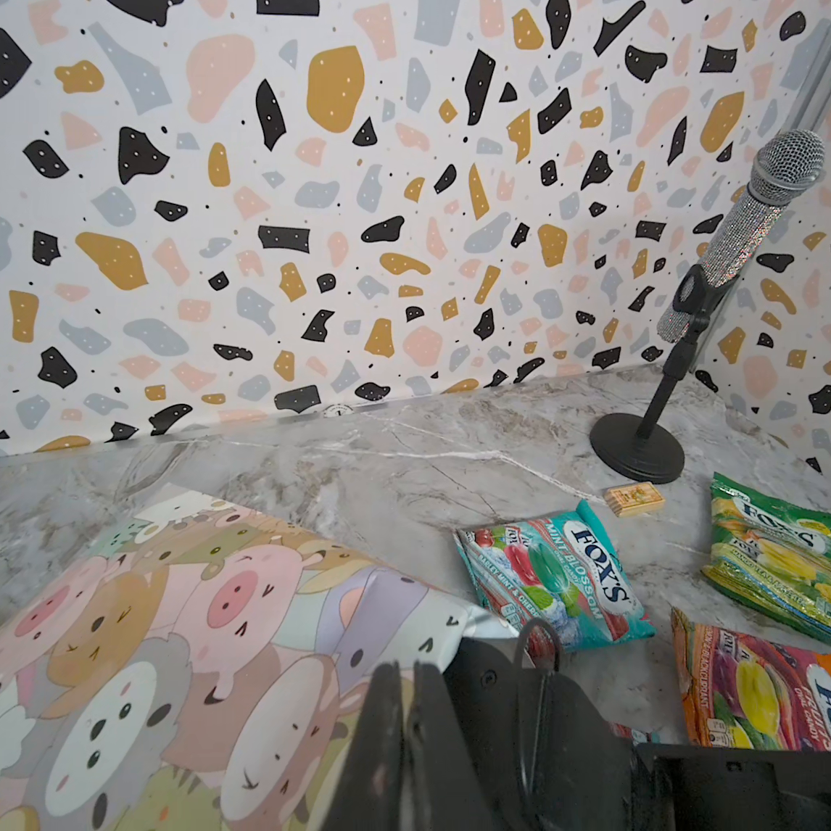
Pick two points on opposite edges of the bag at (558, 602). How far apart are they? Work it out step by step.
Actual size ≈ 11.8 cm
Endpoints: (539, 518), (570, 649)
Size in the image = √((570 − 539)² + (649 − 518)²) = 135 px
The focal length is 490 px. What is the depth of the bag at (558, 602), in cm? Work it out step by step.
Depth = focal length × actual size ÷ size in the image = 490 × 11.8 ÷ 135 = 42.8 cm
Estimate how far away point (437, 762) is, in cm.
7.0
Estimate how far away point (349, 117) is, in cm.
46.5
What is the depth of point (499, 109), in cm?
51.2
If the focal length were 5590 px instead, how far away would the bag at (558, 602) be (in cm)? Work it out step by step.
Depth = focal length × actual size ÷ size in the image = 5590 × 11.8 ÷ 135 = 488.6 cm
